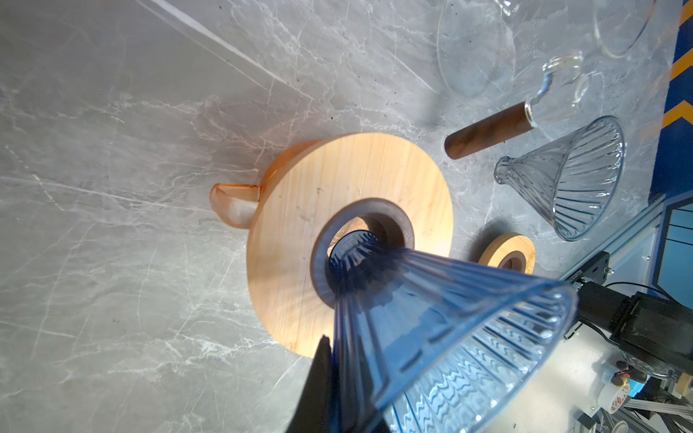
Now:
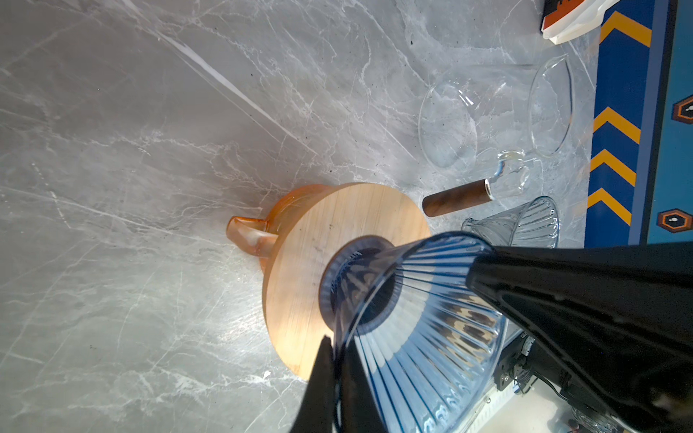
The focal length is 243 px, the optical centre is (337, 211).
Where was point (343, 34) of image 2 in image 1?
out of view
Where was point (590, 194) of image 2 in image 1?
[667, 110]
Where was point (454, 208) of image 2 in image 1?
[484, 144]
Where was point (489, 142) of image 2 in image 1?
[532, 57]
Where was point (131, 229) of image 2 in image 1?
[124, 206]
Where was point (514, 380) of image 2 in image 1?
hidden
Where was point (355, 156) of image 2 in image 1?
[359, 97]
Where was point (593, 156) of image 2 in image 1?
[677, 59]
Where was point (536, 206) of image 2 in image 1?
[594, 131]
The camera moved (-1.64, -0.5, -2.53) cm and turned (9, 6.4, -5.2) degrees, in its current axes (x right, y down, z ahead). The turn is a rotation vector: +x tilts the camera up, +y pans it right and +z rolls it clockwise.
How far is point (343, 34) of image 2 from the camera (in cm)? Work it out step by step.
Same point in image 1: out of view, so can't triangulate
Estimated depth ≈ 22.5 cm
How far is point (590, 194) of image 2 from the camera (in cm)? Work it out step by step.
Same point in image 1: (667, 110)
Lens distortion: small, but non-square pixels can throw off triangulation
Estimated depth ≈ 57.8 cm
